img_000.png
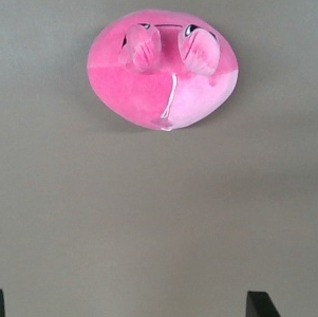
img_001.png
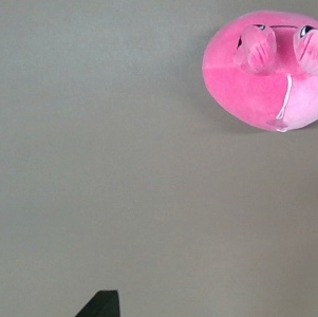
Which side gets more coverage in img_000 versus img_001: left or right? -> Right.
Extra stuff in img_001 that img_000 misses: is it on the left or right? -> Left.
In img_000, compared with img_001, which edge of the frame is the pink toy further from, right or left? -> Right.
